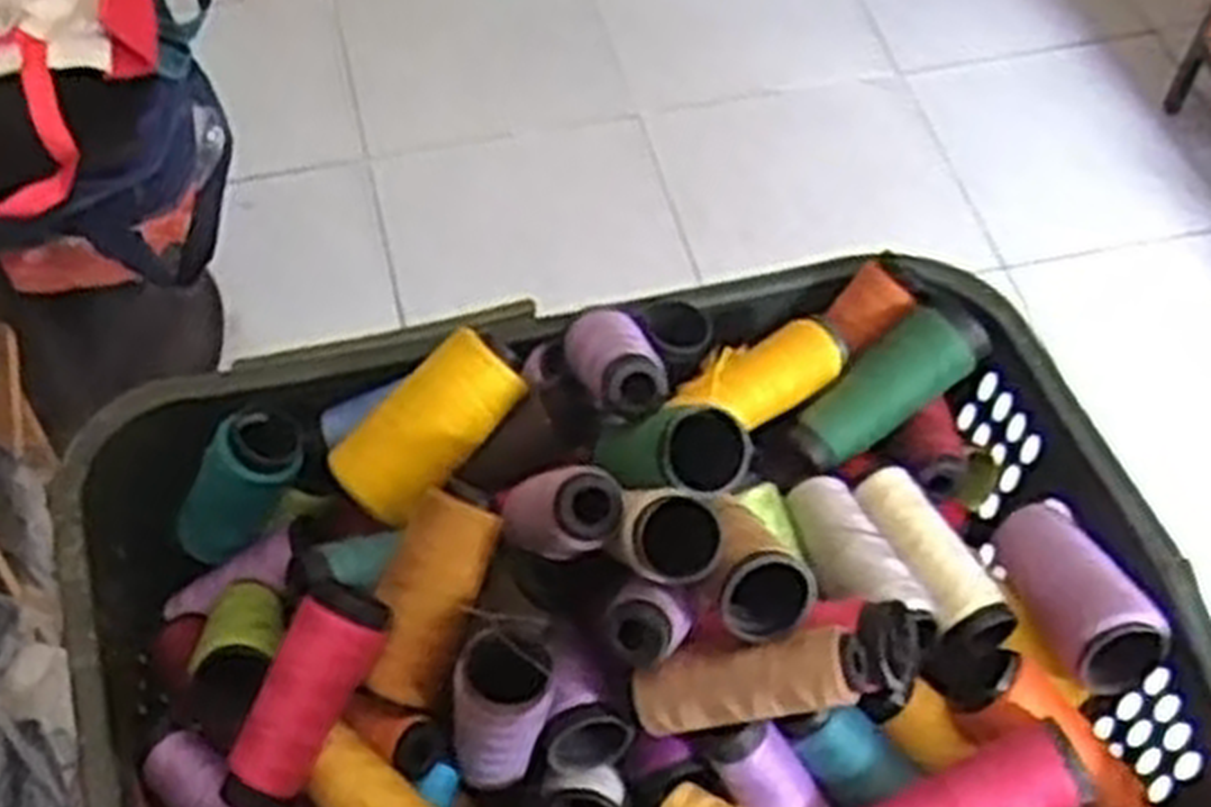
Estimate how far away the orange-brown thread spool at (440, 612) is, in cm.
68.1
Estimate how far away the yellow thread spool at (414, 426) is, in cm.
72.7
